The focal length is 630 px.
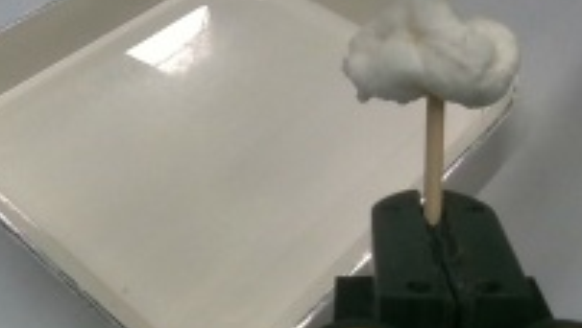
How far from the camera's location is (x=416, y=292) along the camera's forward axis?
0.265 feet

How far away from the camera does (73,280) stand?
0.159 m

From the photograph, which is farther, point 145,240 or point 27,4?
point 27,4

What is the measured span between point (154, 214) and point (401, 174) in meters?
0.077

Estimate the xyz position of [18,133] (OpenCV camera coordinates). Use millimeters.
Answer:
(-87, -9, 215)

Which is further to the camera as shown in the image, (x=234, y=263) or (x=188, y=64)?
(x=188, y=64)

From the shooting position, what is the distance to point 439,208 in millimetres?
105

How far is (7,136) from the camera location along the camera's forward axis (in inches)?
8.44

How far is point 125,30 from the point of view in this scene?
0.248 metres

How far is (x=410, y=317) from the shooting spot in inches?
3.05

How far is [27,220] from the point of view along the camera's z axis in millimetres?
191

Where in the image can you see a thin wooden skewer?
[439,142]

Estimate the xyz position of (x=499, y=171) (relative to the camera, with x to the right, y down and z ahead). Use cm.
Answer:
(6.8, 0.2, 19.8)

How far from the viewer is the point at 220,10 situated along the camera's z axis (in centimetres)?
25.5

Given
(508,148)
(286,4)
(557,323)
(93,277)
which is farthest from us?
(286,4)

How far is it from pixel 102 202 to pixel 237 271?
0.049 m

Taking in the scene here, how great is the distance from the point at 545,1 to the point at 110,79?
0.177 metres
